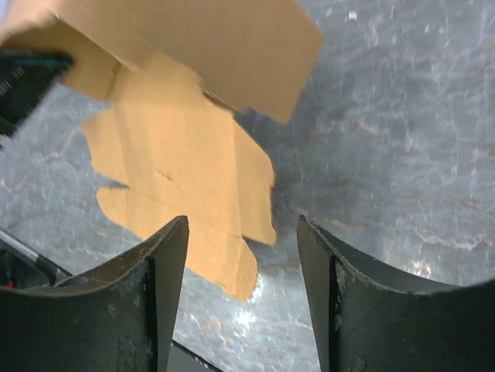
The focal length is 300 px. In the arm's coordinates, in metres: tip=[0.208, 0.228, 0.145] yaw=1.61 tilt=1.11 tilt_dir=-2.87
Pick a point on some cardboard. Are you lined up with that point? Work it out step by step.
Cardboard: pixel (195, 139)
Spot straight below the gripper: (305, 231)
Offset right in the image: about -0.060 m
Offset up in the image: about 0.067 m
Image right, in the arm's axes = (cos(yaw), sin(yaw)) = (cos(1.61), sin(1.61)) = (-0.039, 0.999)
Image up, in the arm's axes = (-sin(yaw), cos(yaw)) = (-0.999, -0.039)
Move = offset right * image right + offset up * image up = -0.060 * (-0.039, 0.999) + 0.067 * (-0.999, -0.039) = (-0.065, -0.063) m
Goal = tip + move = (0.208, 0.228) + (-0.065, -0.063) = (0.143, 0.165) m
Length of the move = sqrt((-0.065)^2 + (-0.063)^2) = 0.091 m
Lined up (within 0.02 m)? 0.091 >= 0.02, so no
